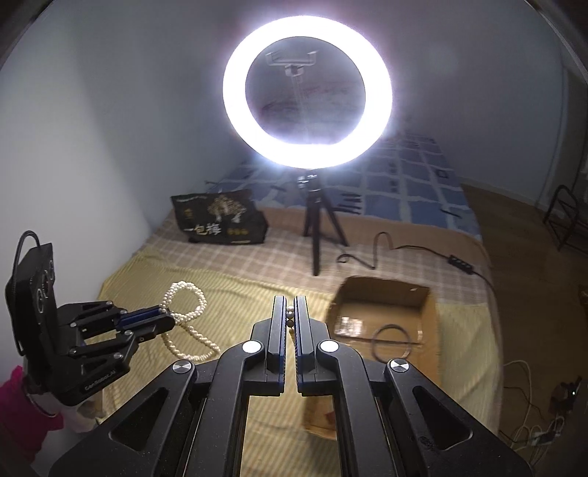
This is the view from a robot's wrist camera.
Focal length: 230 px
camera depth of point x=294, y=357 ... 34 cm
lens-to-point x=193, y=270 distance ... 51 cm
point x=413, y=279 depth ... 42 cm
point x=269, y=397 camera distance ... 29 cm
